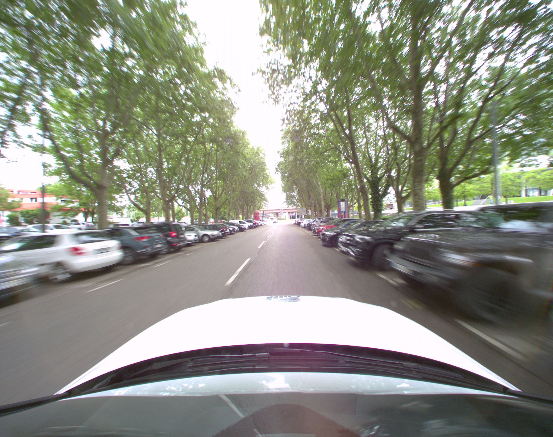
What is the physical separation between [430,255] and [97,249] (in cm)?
884

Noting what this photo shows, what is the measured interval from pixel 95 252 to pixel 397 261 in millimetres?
8378

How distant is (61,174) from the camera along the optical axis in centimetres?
2218

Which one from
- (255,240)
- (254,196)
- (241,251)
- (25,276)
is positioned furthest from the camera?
(254,196)

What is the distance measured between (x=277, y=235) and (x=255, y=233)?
5.54 metres

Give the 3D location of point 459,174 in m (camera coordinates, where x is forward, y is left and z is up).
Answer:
(17.54, -15.19, 3.62)

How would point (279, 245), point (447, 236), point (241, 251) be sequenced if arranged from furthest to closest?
point (279, 245), point (241, 251), point (447, 236)

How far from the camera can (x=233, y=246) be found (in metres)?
12.3

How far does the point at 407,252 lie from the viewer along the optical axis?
4.24 m

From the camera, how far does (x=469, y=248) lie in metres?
3.19

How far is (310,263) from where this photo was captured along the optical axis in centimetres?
699

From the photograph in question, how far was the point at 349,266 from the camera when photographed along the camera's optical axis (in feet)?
21.1

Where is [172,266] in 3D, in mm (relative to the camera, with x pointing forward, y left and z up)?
(7500, 3916, -1747)

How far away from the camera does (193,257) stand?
9118 millimetres

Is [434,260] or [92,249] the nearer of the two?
[434,260]

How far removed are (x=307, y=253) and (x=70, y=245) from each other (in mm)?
7915

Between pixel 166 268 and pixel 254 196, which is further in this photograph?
pixel 254 196

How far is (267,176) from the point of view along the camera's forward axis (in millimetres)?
57590

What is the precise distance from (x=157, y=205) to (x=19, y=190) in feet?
93.6

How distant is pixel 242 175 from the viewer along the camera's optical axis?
36.7m

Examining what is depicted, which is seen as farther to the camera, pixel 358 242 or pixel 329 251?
pixel 329 251

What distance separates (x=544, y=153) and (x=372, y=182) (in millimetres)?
18431

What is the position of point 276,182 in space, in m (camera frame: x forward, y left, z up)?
(72.95, 1.32, 11.99)
